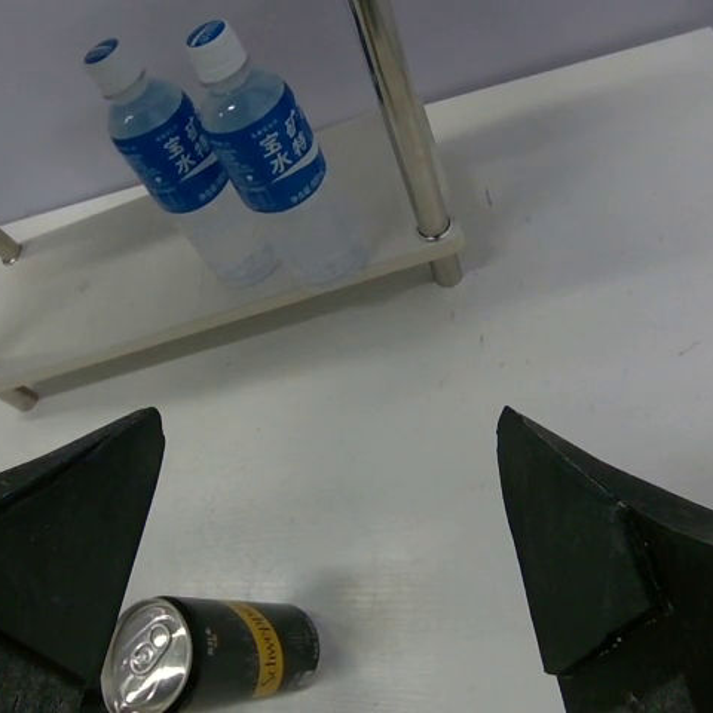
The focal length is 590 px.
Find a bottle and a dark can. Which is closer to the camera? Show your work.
Bottle: pixel (155, 132), depth ≈ 38.3 cm
Dark can: pixel (181, 654), depth ≈ 27.6 cm
Compare the depths: 27.6 < 38.3
Closer: dark can
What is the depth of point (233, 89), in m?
0.343
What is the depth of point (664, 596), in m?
0.068
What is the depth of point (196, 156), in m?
0.406
